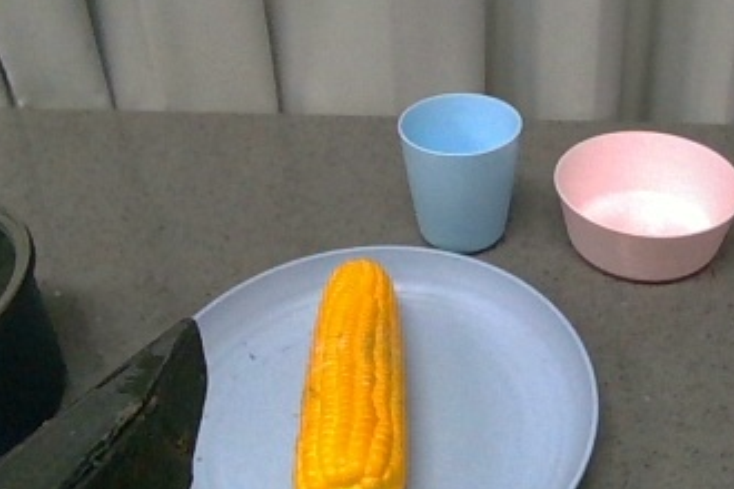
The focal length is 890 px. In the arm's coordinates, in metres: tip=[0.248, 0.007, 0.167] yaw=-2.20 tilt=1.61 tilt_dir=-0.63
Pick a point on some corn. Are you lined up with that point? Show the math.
Corn: at (350, 387)
Going straight down, the gripper lands: below the image
Gap right in the image ≈ -0.074 m
Gap up in the image ≈ 0.229 m
Image right, in the arm's axes = (cos(yaw), sin(yaw)) = (cos(-2.20), sin(-2.20)) = (-0.589, -0.808)
Image up, in the arm's axes = (-sin(yaw), cos(yaw)) = (0.808, -0.589)
Move = gap right * image right + gap up * image up = -0.074 * (-0.589, -0.808) + 0.229 * (0.808, -0.589) = (0.229, -0.075) m
New position = tip + move = (0.248, 0.007) + (0.229, -0.075) = (0.477, -0.068) m
Length of the move = sqrt(0.229^2 + (-0.075)^2) = 0.241 m
Lined up (within 0.02 m)? 0.241 >= 0.02, so no
